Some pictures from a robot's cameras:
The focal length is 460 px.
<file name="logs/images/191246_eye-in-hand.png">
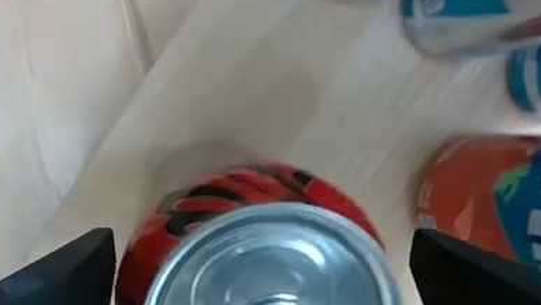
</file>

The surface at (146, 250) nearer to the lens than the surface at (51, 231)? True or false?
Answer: true
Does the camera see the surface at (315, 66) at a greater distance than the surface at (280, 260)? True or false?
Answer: true
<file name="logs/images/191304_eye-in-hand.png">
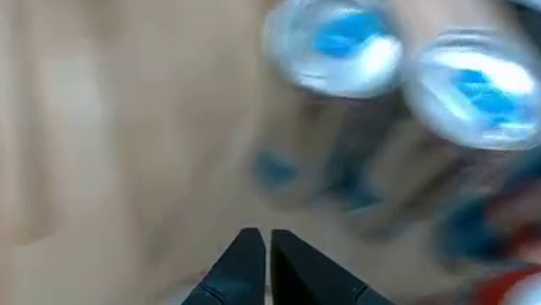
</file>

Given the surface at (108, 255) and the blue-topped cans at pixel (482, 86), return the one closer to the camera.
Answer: the blue-topped cans at pixel (482, 86)
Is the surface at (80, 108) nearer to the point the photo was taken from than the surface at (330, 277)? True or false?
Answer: false
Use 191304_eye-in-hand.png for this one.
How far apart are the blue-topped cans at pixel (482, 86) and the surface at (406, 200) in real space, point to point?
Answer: approximately 6.5 cm
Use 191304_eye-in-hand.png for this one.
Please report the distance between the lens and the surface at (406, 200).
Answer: approximately 21.7 cm
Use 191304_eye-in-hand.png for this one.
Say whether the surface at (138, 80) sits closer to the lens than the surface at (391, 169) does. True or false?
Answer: false
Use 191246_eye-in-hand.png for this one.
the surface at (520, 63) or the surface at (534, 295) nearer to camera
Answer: the surface at (534, 295)
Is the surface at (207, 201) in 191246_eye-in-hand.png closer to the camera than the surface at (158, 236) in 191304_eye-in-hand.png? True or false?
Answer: true
